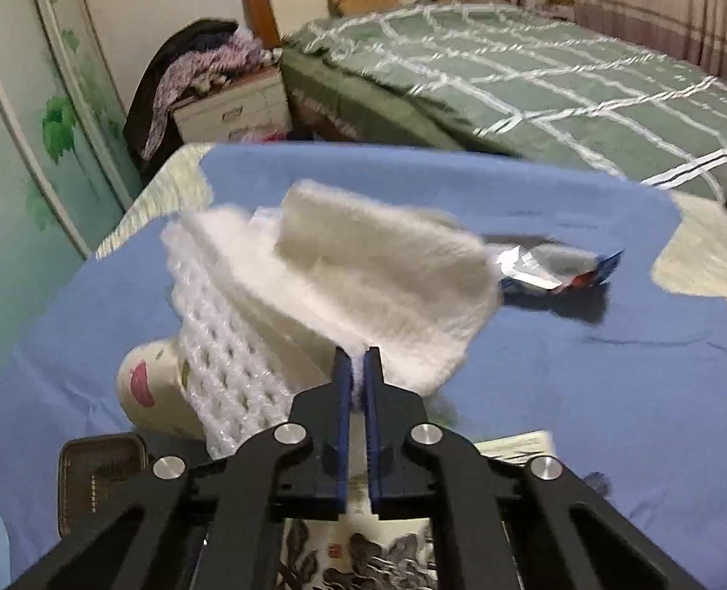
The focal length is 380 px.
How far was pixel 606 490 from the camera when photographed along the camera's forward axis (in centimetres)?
14.8

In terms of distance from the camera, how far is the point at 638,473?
14.8 cm

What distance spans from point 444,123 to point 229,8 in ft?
5.63

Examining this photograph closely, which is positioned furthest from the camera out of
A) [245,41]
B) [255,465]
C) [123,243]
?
[245,41]

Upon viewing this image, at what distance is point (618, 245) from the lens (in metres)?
0.24

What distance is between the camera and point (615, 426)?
168 mm

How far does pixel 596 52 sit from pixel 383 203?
1.76 m

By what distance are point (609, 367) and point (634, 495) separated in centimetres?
8.0

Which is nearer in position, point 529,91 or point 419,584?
point 419,584

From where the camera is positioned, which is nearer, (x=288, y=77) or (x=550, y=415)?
(x=550, y=415)

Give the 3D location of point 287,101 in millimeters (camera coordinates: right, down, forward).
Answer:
(-405, -1029, 1837)

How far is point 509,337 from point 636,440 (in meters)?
0.10

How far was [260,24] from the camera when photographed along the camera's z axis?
5.607 feet

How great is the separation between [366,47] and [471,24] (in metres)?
0.78

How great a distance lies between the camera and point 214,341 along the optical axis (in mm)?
132

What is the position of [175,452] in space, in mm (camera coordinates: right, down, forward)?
(-111, 97, 196)

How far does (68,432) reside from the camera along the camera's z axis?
20.6 centimetres

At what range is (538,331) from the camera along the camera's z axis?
0.22 metres

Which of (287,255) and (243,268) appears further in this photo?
(287,255)

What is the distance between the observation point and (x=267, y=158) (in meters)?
0.38

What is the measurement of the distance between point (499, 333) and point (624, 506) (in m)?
0.13

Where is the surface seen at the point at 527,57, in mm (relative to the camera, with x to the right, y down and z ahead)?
(662, -926, 1205)

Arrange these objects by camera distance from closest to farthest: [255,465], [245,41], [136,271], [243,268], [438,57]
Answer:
1. [255,465]
2. [243,268]
3. [136,271]
4. [438,57]
5. [245,41]
